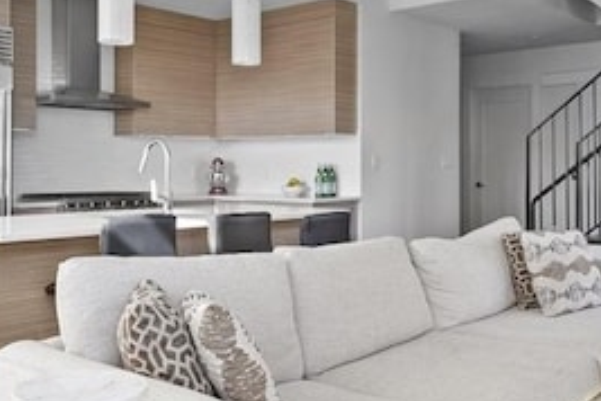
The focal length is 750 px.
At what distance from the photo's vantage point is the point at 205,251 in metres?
4.27

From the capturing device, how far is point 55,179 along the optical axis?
6723 millimetres

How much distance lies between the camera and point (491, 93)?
9326mm

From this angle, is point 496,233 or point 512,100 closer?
point 496,233

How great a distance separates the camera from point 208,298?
2.12 meters

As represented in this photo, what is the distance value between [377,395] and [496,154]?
7.36 metres

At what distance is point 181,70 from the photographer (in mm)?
7196

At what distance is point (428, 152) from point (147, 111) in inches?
106

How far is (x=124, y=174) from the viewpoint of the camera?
725 cm

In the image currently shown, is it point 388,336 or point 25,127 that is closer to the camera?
point 388,336

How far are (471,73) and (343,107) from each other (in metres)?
3.66

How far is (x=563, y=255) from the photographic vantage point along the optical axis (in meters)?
3.60

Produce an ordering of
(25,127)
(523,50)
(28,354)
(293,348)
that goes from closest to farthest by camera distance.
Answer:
1. (28,354)
2. (293,348)
3. (25,127)
4. (523,50)

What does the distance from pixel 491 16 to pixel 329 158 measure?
2.04 metres

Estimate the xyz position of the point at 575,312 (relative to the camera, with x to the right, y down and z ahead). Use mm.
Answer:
(1316, 532, 3464)

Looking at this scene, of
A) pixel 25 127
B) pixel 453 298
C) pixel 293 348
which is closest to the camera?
pixel 293 348

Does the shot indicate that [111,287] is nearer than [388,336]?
Yes

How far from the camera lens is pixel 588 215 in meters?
8.14

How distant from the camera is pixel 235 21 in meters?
4.96

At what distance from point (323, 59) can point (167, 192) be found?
6.12ft

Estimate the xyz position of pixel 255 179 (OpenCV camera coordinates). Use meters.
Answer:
(-0.43, -0.21, 7.62)

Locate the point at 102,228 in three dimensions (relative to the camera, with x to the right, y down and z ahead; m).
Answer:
(-0.89, 0.13, 3.52)

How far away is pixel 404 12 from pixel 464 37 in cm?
147
